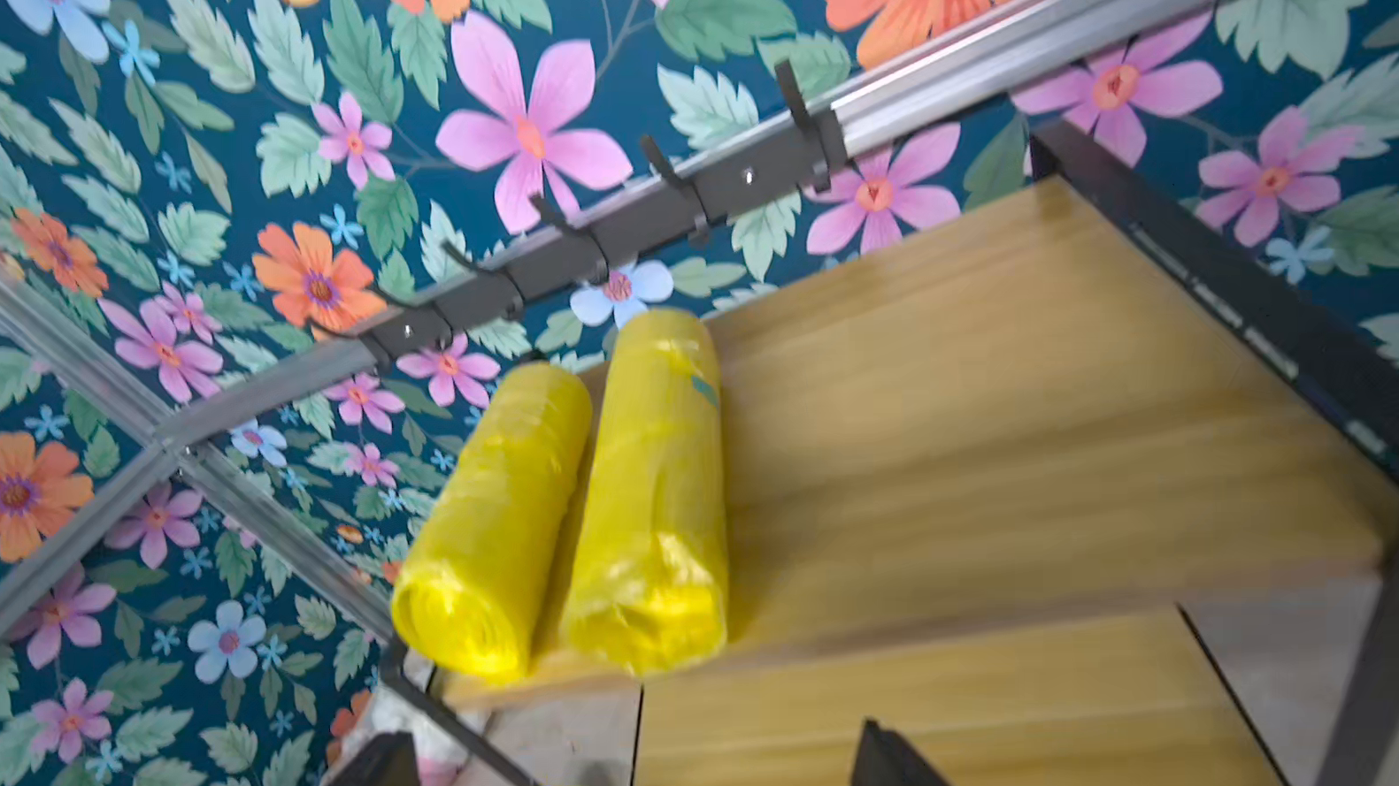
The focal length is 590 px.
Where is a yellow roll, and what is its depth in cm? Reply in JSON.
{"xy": [475, 573], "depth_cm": 19.7}
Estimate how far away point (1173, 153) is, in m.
0.328
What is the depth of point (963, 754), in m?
0.284
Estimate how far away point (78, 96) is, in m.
0.443
